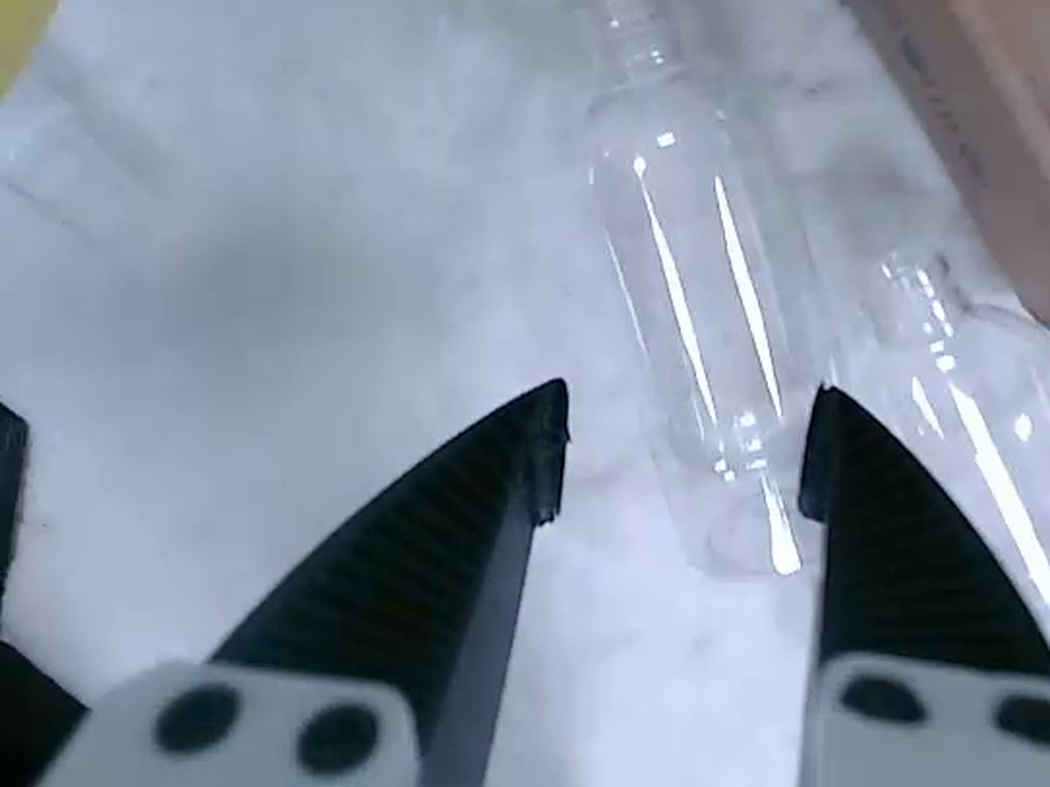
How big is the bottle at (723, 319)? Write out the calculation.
True span ≈ 13.7 cm
Edges: (650, 3), (783, 573)
Apparent span = √((783 - 650)² + (573 - 3)²) = 585 px
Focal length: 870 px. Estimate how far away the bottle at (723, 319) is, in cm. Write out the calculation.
Distance from the camera = focal length · true span / apparent span = 870 · 13.7 / 585 = 20.4 cm
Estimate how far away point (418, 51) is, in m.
0.183
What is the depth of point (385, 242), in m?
0.192
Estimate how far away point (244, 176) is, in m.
0.189
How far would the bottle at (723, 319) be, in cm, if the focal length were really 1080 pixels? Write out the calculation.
Distance from the camera = focal length · true span / apparent span = 1080 · 13.7 / 585 = 25.3 cm
